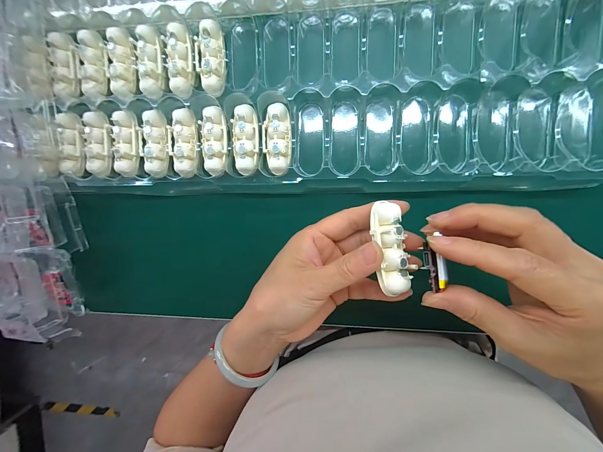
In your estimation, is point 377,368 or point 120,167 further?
point 120,167

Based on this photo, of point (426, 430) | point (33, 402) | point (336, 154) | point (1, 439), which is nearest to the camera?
point (426, 430)

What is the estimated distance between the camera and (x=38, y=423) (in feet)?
4.16

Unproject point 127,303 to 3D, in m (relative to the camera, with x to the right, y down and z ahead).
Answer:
(-0.208, 0.092, 0.310)

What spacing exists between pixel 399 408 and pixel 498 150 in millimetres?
223

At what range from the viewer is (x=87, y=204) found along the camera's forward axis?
0.852ft

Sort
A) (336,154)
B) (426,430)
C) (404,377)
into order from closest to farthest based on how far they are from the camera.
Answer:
(426,430), (404,377), (336,154)

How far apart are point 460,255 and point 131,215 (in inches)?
12.71

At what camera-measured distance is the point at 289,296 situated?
180 millimetres

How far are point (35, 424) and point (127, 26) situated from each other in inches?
74.44

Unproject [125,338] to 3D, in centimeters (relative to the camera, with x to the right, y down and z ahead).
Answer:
(-82.4, 52.5, 121.5)

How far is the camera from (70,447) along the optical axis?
4.361ft

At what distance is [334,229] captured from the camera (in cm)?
20.0

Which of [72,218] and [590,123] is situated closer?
[590,123]

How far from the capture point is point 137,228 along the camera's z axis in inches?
12.14

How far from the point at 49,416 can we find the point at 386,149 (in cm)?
197.8

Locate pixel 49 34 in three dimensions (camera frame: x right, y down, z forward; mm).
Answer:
(-244, -186, 252)

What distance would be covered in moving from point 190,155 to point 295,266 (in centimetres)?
15.3

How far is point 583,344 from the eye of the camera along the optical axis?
0.437ft

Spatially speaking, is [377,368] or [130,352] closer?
[377,368]

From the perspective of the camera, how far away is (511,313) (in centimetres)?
14.8

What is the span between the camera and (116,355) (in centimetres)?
120.1

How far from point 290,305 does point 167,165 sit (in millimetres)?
188
